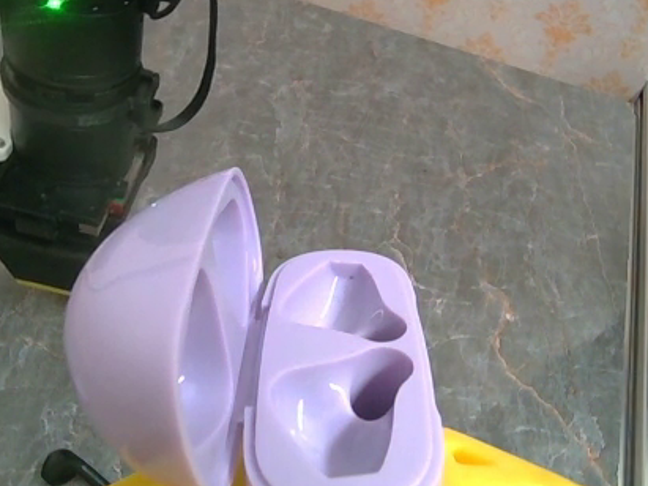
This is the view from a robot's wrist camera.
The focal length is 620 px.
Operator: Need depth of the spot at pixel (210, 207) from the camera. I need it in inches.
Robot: 2.7 inches
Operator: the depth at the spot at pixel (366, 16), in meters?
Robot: 0.716 meters
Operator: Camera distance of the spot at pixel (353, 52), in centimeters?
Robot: 60.7 centimeters
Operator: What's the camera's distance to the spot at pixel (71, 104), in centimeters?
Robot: 26.7 centimeters
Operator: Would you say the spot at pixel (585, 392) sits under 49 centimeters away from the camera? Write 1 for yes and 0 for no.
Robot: 1
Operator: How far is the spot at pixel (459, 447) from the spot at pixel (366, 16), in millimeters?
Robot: 702 millimeters
